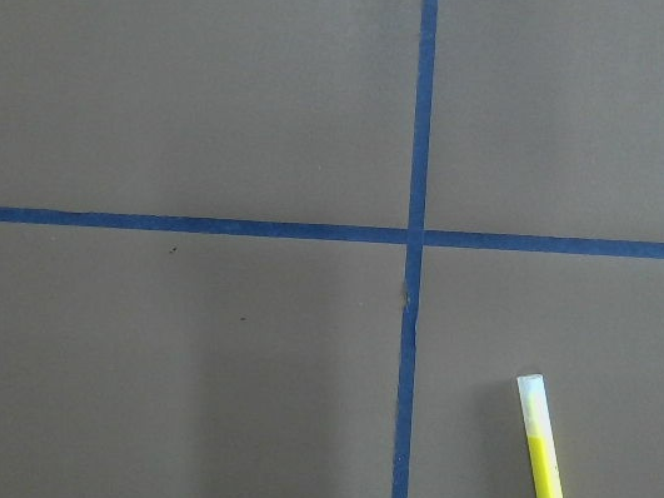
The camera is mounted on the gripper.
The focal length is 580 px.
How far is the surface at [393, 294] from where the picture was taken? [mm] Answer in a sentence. From where the picture was taken, the surface at [393, 294] is about 372 mm away.
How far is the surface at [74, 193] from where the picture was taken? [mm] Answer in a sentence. From where the picture was taken, the surface at [74, 193] is about 397 mm away.
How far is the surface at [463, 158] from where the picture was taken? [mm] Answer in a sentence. From where the picture was taken, the surface at [463, 158] is about 369 mm away.
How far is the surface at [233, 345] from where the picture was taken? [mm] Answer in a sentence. From where the picture was taken, the surface at [233, 345] is about 383 mm away.
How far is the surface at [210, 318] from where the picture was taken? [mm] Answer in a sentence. From where the picture was taken, the surface at [210, 318] is about 385 mm away.
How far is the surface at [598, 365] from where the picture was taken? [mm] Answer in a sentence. From where the picture was taken, the surface at [598, 365] is about 357 mm away.
